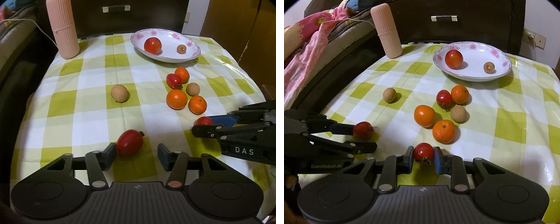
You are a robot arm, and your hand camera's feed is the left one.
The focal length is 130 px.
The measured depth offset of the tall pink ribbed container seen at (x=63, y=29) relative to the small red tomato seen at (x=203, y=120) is 40 mm.
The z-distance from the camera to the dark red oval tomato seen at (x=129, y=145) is 150 mm.
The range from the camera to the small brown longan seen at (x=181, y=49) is 289 mm.
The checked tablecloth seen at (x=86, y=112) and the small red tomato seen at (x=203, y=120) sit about 183 mm from each other.
